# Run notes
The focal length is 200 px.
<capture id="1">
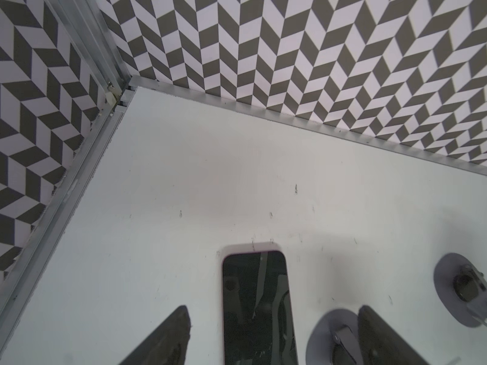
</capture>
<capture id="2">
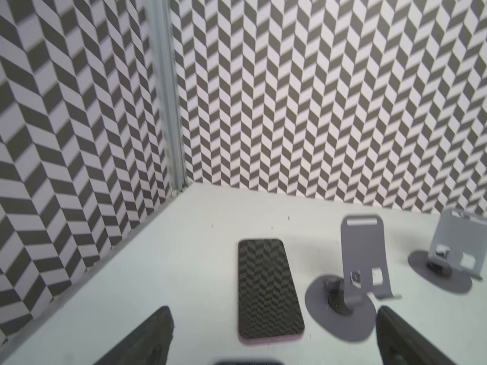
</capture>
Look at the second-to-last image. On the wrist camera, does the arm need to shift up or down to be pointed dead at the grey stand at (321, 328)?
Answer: down
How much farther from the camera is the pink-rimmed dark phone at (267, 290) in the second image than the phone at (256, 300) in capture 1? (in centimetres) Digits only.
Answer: 3.5
